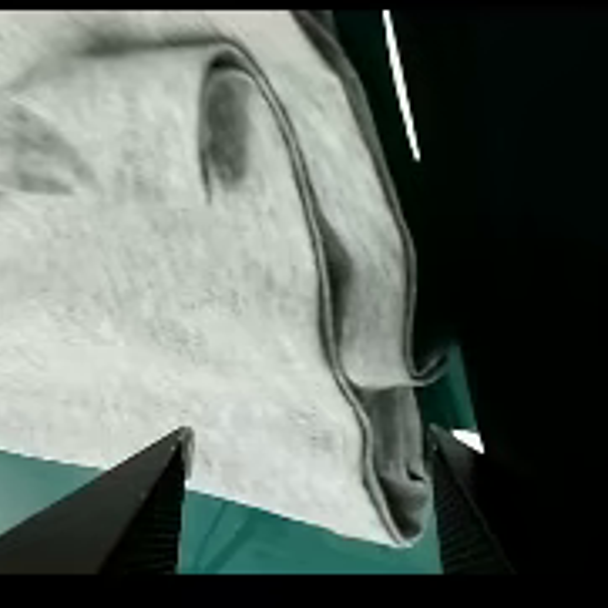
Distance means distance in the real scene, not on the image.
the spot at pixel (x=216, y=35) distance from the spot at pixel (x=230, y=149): 2 cm
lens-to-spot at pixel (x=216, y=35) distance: 15 cm
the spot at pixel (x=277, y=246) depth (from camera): 17 cm
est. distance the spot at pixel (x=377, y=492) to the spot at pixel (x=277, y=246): 7 cm
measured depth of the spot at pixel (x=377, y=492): 19 cm
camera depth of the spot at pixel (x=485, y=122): 14 cm
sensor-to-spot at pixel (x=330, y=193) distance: 16 cm
